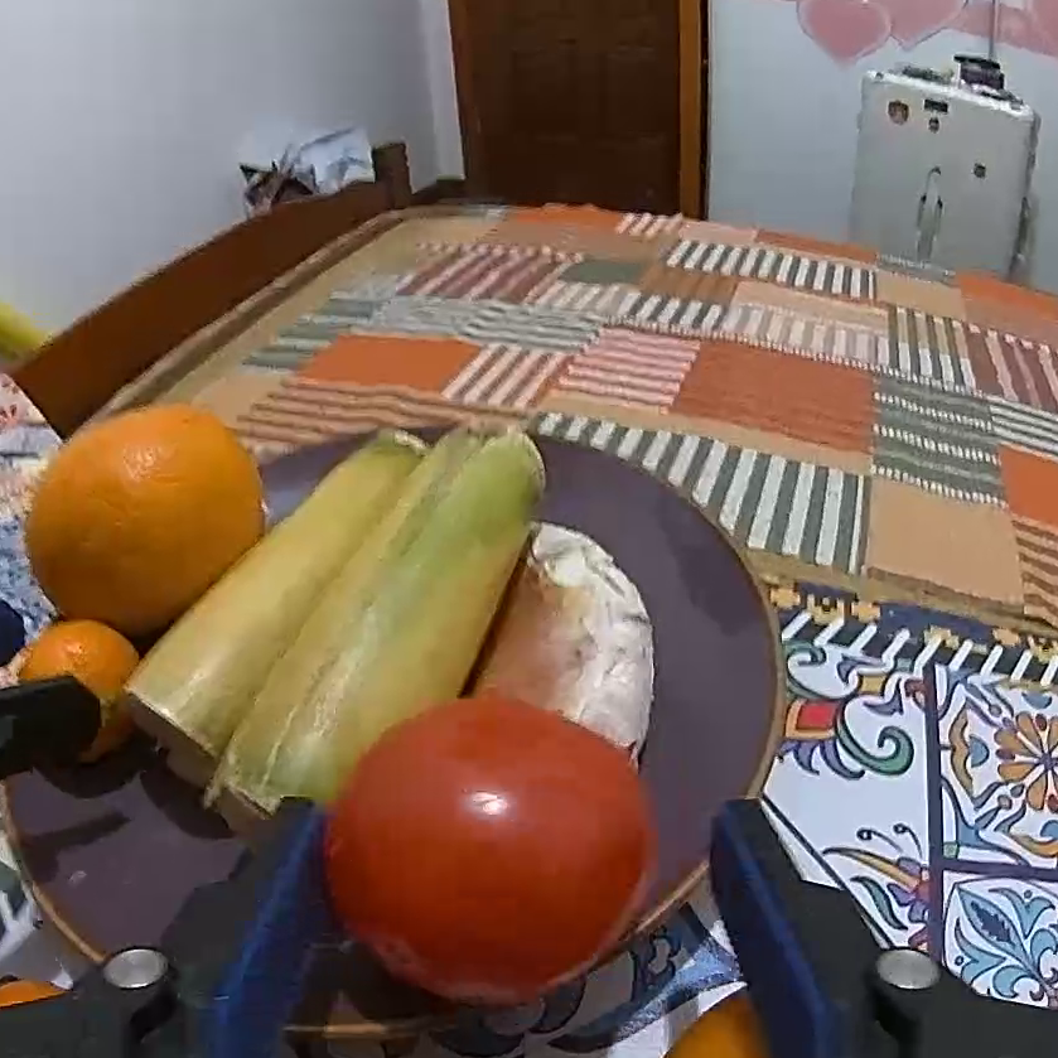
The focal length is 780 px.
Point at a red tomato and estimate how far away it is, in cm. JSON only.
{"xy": [491, 835], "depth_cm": 9.7}
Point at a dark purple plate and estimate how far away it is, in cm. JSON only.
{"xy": [112, 840], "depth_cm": 15.7}
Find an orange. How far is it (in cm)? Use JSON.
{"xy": [148, 505], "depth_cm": 16.7}
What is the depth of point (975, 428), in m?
0.627
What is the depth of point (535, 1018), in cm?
13.8
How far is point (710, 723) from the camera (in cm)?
16.1
